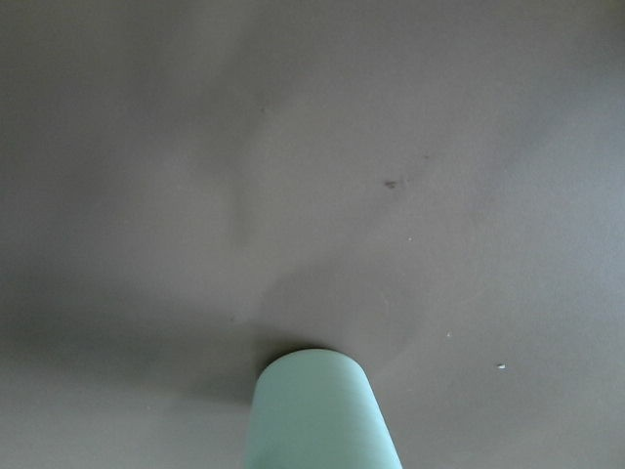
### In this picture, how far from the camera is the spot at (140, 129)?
15.3 cm.

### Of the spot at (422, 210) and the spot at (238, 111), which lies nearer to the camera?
The spot at (238, 111).

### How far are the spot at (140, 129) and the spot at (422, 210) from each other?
11.0 cm.

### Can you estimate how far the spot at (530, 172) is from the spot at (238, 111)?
11.4 cm.

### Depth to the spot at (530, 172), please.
17.7 cm.

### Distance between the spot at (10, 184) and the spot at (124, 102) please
5.4 cm.

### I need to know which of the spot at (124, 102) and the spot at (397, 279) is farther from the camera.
The spot at (397, 279).

